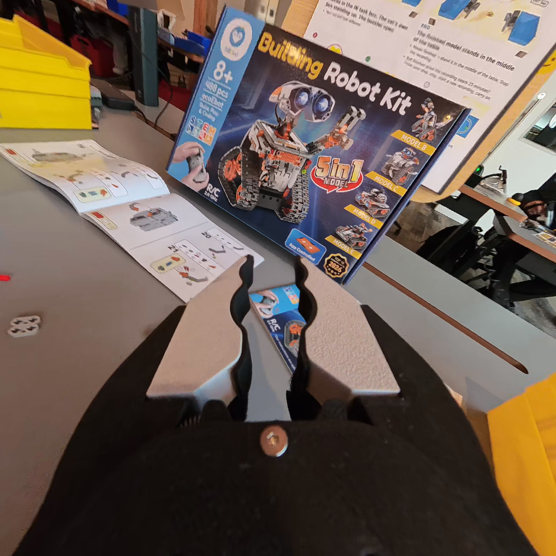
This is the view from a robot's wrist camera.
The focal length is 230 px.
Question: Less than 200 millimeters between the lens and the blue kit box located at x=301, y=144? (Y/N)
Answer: N

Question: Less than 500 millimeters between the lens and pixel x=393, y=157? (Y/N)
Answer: Y

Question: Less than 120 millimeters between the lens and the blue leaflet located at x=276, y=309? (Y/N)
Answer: N

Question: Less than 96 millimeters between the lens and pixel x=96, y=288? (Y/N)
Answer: N

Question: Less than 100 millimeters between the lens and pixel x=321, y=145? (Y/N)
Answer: N

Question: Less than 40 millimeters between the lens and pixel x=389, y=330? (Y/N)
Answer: N

